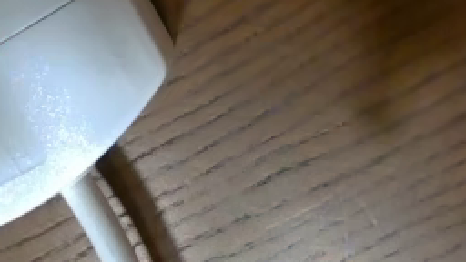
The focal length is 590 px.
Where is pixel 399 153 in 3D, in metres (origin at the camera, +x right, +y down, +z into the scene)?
(0.034, 0.005, 0.134)

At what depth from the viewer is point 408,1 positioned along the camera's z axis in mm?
122

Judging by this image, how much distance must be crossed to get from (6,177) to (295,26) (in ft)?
0.21

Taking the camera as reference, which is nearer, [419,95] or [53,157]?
[53,157]

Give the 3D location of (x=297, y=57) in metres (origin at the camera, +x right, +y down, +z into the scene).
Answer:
(0.013, -0.015, 0.126)

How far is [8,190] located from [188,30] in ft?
0.16

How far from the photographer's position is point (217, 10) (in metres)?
0.12

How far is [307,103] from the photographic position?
0.13 metres

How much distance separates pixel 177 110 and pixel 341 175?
1.51 inches

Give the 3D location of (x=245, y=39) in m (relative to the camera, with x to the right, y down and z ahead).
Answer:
(0.002, -0.019, 0.125)

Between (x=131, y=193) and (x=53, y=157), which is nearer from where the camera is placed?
(x=53, y=157)

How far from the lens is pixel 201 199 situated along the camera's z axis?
0.14 m

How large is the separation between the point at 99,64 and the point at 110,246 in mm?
44

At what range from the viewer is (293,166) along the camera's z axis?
13.5 cm

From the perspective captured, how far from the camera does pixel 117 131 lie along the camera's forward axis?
0.11m

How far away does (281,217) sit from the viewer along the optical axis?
140 millimetres

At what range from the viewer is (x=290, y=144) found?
133 mm

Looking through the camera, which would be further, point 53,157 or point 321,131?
point 321,131

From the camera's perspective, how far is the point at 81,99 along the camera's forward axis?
0.339 ft
